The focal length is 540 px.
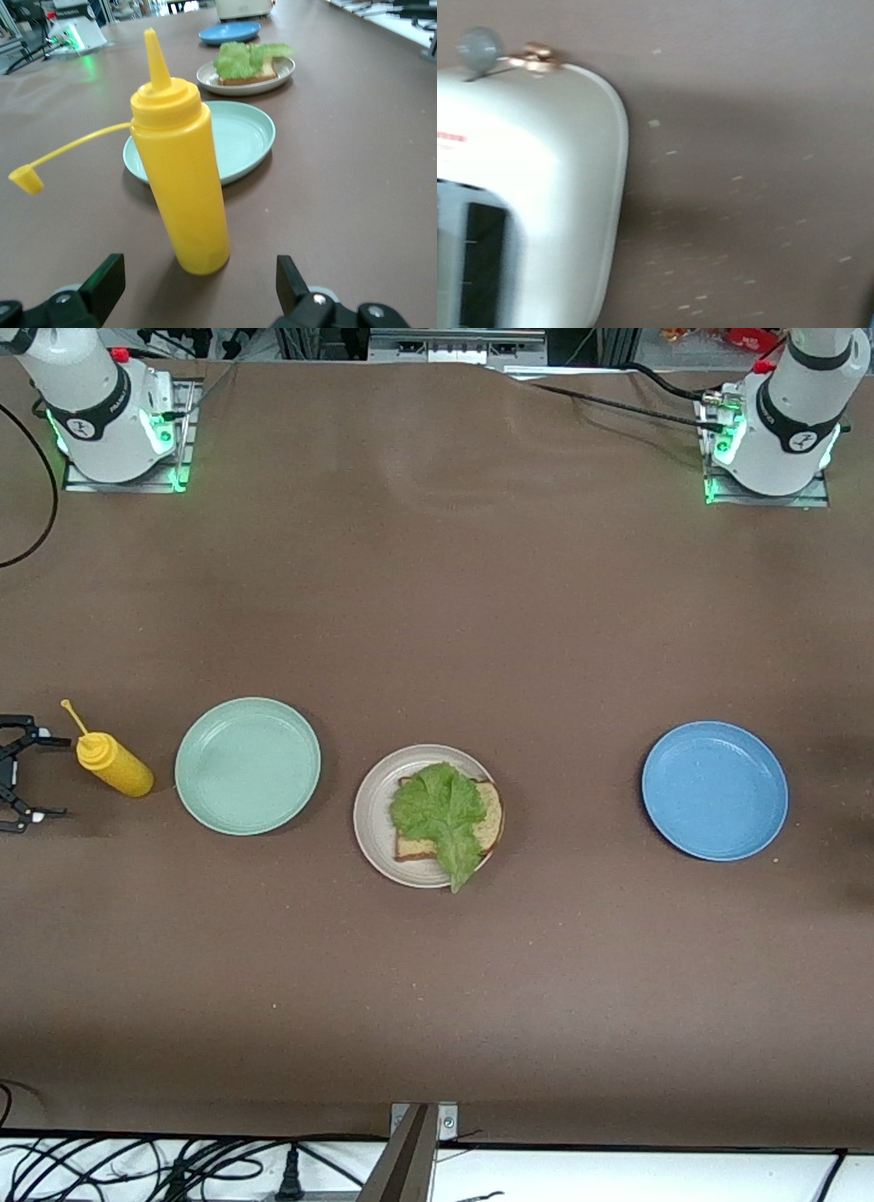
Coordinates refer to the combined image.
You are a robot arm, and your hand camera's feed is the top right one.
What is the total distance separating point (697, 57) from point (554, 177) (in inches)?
7.06

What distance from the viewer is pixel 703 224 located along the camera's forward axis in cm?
43.4

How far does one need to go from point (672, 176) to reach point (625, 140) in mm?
48

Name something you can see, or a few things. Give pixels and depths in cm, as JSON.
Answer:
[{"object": "white toaster", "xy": [532, 200], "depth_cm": 26.9}]

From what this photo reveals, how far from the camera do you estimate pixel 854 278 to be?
43.1cm

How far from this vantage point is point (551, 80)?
0.34 m

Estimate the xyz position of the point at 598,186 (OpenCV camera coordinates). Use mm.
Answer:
(-36, 14, 338)

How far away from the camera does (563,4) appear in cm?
40.4

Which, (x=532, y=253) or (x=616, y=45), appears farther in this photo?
(x=616, y=45)

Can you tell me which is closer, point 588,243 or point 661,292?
point 588,243

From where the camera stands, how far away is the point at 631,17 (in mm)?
401

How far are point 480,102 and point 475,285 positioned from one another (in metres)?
0.11

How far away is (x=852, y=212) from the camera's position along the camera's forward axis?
41.9cm

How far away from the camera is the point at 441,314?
0.29 metres

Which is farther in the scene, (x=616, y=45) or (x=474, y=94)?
(x=616, y=45)

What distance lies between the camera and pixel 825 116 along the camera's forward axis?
15.92 inches

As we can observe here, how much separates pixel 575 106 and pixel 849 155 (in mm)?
213

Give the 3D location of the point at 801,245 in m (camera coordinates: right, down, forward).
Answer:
(0.113, 0.062, 0.429)
